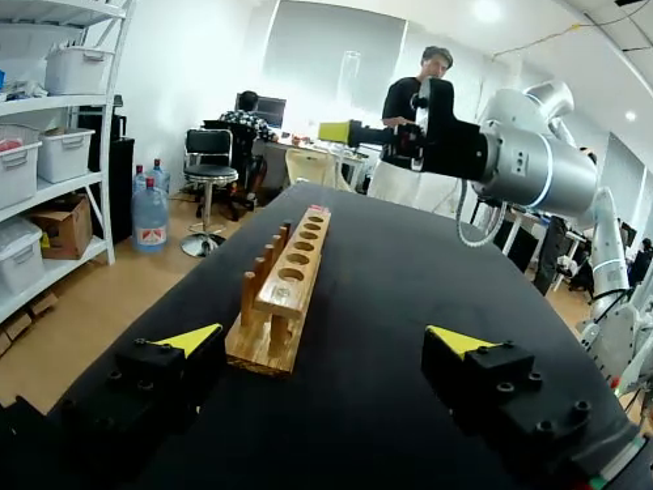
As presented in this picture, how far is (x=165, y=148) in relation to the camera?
2108mm

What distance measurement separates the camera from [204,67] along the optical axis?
6.966 ft

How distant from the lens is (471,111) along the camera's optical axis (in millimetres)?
2518

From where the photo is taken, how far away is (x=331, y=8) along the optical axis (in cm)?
220.6

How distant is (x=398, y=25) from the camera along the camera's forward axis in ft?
7.307

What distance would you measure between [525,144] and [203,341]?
1.119 feet

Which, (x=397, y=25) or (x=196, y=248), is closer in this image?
(x=196, y=248)

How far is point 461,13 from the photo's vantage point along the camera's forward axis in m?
1.732

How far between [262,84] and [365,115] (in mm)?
1226

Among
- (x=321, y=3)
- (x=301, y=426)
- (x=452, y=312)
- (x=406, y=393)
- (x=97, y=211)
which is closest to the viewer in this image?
(x=301, y=426)

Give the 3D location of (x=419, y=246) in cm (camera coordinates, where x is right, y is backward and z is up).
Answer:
(21.8, -62.4, -0.5)

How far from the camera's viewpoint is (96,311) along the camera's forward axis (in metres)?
0.990

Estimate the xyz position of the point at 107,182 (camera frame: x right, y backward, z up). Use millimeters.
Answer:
(-1213, -1146, 328)

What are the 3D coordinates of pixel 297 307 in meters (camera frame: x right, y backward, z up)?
(-0.021, -0.195, -0.045)

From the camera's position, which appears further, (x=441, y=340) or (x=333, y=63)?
(x=333, y=63)

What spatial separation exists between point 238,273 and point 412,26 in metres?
3.236

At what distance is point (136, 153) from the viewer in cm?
177.0

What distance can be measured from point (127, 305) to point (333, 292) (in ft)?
4.238

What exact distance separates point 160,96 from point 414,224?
2.270 metres

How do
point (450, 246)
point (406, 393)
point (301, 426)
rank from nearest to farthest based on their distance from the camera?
point (301, 426), point (406, 393), point (450, 246)

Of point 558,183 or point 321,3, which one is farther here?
point 321,3

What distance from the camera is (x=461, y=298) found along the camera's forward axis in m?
0.435

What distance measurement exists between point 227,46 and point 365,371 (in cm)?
322.4
